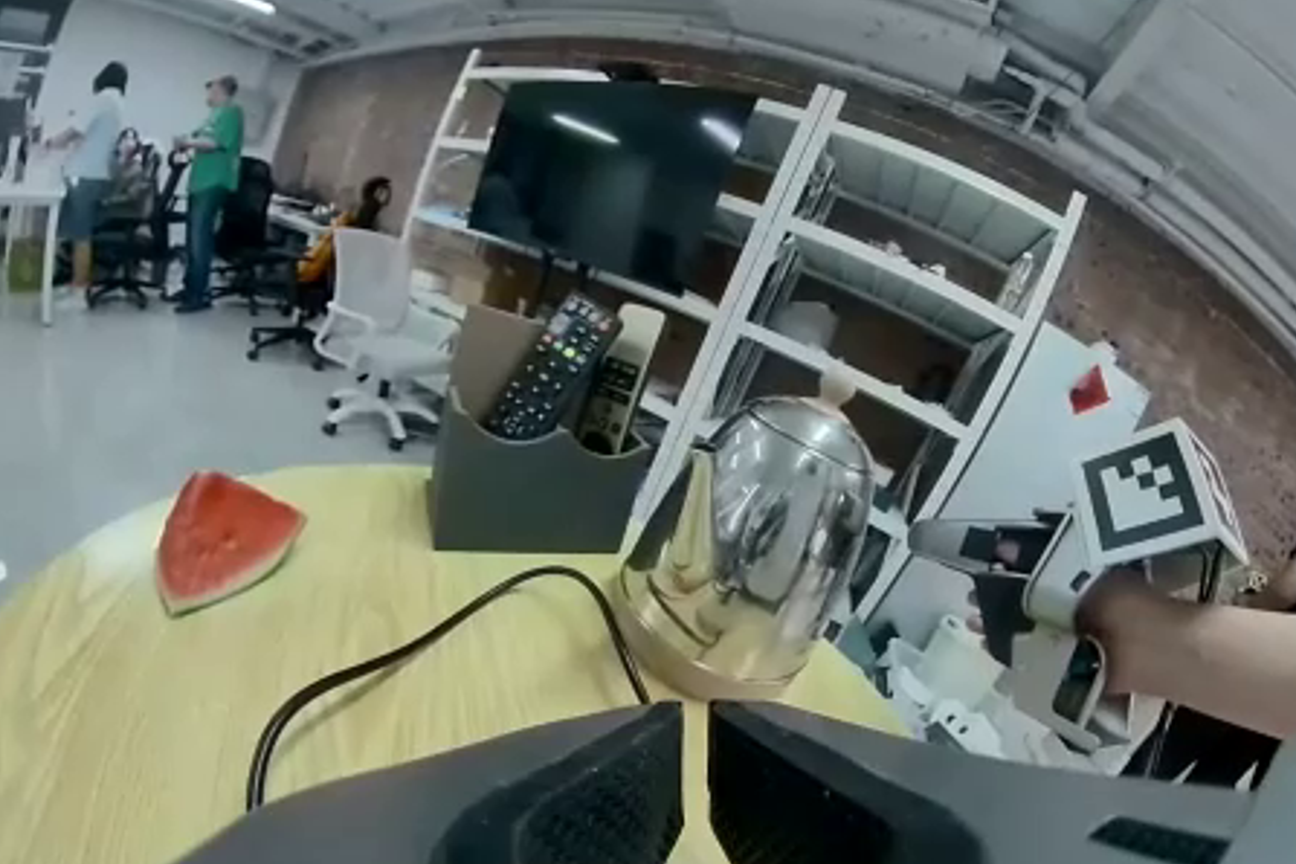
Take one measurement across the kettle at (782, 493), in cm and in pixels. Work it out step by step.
Physical size ≈ 22.4 cm
Edges: (673, 683), (846, 385)
Size in the image = √((846 − 673)² + (683 − 385)²) = 345 px
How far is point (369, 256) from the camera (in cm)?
157.1
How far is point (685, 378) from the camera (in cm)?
232.1
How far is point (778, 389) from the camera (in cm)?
220.0
